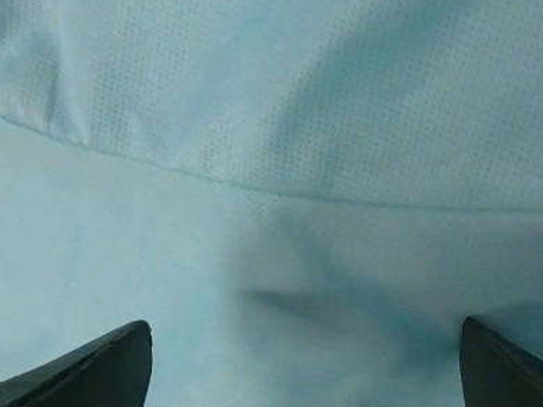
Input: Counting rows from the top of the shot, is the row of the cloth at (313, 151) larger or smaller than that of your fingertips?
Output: smaller
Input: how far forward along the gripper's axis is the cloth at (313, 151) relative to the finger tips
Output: 30 millimeters
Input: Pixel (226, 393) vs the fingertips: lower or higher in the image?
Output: lower
